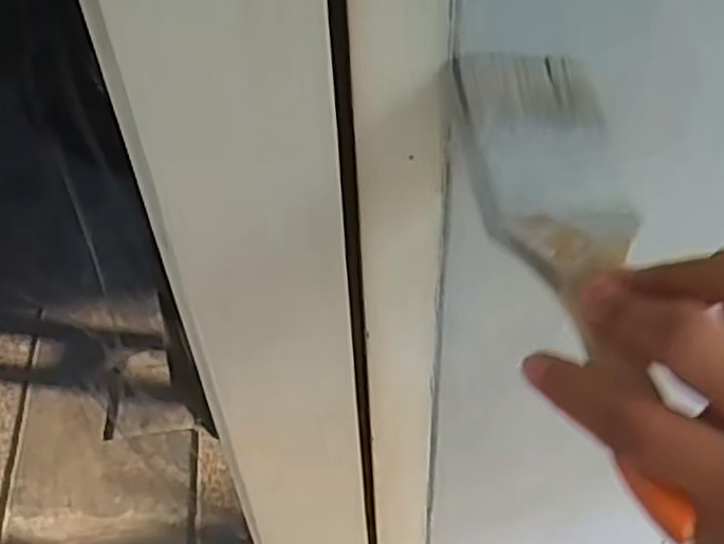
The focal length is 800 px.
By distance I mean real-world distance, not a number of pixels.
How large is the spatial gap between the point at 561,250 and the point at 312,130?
110mm

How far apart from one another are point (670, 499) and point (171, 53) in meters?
0.23

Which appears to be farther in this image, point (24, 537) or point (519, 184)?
point (24, 537)

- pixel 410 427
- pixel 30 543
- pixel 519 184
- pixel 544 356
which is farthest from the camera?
pixel 30 543

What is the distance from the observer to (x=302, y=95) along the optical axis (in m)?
0.31

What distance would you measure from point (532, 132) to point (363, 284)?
14.6cm

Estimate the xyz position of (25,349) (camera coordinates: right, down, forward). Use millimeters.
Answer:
(-878, 204, 2185)

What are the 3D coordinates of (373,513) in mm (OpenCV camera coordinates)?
(10, 191, 635)

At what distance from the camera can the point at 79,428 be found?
1.96 metres

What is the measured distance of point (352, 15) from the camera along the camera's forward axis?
31.5 centimetres

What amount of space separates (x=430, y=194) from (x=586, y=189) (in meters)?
0.10

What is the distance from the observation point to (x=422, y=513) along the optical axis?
0.64 metres

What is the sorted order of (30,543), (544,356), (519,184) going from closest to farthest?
(544,356) → (519,184) → (30,543)

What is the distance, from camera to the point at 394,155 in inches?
14.48

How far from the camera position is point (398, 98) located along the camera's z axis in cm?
34.5

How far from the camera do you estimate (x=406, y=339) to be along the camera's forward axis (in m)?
0.47

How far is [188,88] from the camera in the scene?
0.31 metres

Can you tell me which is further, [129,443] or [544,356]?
[129,443]

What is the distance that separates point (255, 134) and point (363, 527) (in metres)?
0.41

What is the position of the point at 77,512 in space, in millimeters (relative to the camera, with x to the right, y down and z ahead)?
(-616, 524, 1801)

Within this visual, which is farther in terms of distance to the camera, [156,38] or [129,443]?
[129,443]

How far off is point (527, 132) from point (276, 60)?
0.336 feet

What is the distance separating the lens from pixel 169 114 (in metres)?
0.32
